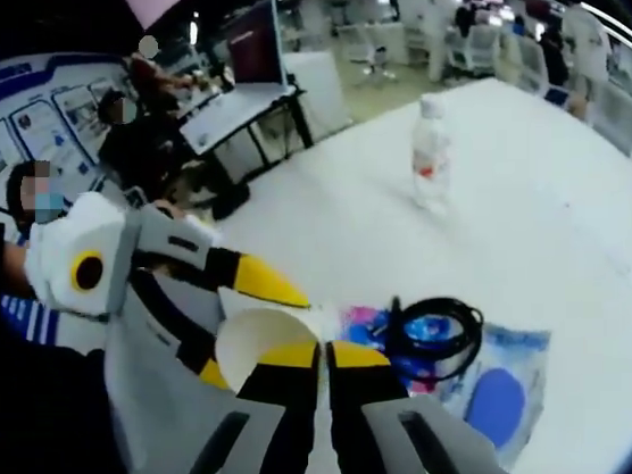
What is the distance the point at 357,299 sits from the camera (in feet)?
0.99

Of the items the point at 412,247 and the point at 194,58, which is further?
the point at 194,58

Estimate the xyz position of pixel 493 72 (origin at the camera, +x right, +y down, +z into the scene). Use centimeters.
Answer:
(203.9, -189.3, 169.5)

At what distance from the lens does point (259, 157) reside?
1.70 m

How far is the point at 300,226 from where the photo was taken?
40.9cm

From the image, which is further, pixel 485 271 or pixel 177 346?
pixel 485 271

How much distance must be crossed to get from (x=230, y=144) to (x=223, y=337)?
167.5 cm

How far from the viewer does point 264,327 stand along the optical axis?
0.407 ft

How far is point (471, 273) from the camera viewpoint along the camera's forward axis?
0.890ft

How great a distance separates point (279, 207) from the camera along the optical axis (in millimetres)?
457

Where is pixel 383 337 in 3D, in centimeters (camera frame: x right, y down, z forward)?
(7.5, 11.1, 24.4)

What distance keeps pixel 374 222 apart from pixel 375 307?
140 millimetres

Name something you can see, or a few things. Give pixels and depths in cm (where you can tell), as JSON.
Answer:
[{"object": "black cable coil", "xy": [435, 333]}, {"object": "clear water bottle", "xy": [431, 163]}, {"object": "cup", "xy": [257, 343], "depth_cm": 12.5}, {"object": "white table", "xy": [558, 219]}]

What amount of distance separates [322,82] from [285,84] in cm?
145.6

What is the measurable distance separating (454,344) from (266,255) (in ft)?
1.00

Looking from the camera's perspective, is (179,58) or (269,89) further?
(179,58)

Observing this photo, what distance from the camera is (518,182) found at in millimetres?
326

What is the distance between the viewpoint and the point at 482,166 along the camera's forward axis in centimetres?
37.6
